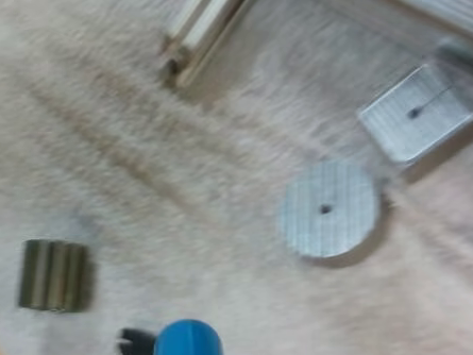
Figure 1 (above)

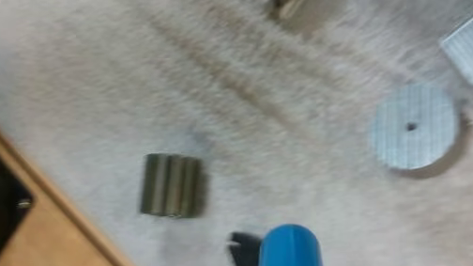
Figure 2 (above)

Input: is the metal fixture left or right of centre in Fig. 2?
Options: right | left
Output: right
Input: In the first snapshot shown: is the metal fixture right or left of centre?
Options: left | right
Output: right
